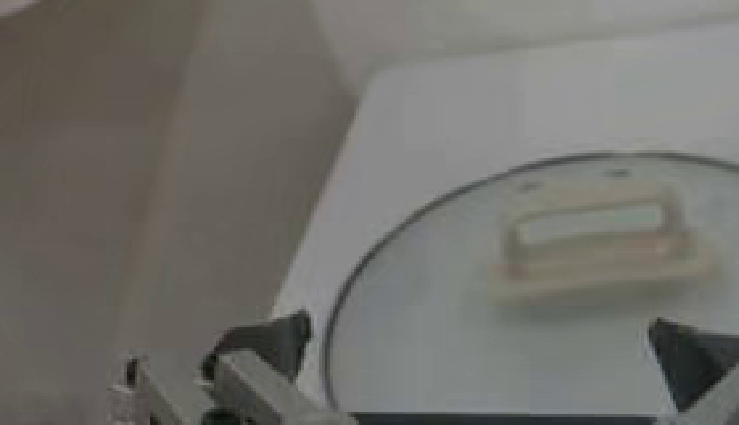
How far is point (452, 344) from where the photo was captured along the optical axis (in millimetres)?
439

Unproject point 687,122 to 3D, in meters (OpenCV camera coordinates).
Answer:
(0.212, -0.060, 0.559)

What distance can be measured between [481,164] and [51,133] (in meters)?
0.49

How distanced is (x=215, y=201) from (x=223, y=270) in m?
0.09

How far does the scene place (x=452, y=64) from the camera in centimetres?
72.4

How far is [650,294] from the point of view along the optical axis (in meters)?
0.43

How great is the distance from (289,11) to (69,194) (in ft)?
1.05

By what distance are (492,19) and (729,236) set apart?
1.091ft

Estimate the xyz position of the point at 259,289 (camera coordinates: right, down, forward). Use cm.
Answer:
(-11.2, 7.7, 93.9)

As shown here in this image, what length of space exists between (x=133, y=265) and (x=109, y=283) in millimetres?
42

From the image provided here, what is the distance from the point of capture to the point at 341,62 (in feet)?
2.53

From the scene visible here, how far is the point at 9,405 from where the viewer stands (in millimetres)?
1123

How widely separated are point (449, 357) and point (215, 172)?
48.7 cm

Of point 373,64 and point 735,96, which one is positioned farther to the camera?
point 373,64

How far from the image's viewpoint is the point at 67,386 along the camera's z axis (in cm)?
108.5

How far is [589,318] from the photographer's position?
0.43 metres

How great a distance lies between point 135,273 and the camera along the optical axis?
0.96 metres

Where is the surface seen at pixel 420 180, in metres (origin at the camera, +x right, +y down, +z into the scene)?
(0.035, -0.022, 0.577)

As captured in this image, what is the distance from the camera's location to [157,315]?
0.99 meters
